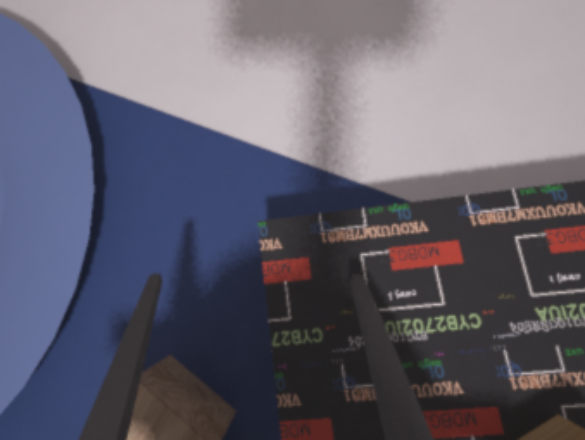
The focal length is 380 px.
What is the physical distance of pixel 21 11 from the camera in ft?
0.657

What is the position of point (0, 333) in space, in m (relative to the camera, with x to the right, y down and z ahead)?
(-0.132, 0.051, 0.166)

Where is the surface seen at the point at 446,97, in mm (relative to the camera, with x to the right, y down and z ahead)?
(72, -59, 184)

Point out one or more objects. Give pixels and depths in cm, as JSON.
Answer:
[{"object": "cube", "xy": [169, 437], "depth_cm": 13.4}]

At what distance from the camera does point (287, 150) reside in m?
0.184

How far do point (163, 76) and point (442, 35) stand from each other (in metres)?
0.145

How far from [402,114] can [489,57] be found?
0.050m

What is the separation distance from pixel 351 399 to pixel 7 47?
9.28 inches

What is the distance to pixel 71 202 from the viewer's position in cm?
17.0

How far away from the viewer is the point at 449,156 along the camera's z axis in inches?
7.11

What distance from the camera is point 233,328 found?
174 millimetres

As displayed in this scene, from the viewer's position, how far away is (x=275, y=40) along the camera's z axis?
0.191 m

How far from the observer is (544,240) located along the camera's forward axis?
147mm

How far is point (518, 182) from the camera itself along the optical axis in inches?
7.02
